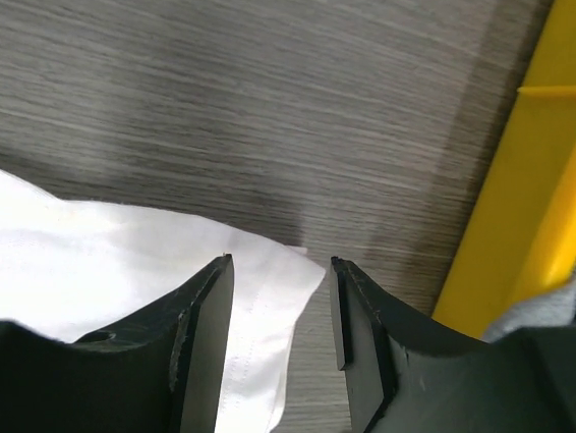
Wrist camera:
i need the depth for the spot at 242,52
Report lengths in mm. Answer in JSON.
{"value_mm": 152}
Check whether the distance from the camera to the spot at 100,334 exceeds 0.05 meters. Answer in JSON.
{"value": true}
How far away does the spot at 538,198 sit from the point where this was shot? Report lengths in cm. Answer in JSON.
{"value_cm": 16}
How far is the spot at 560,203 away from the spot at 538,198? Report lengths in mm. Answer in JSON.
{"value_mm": 16}
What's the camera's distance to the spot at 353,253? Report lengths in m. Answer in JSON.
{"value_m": 0.19}
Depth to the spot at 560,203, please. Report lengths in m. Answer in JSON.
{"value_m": 0.15}
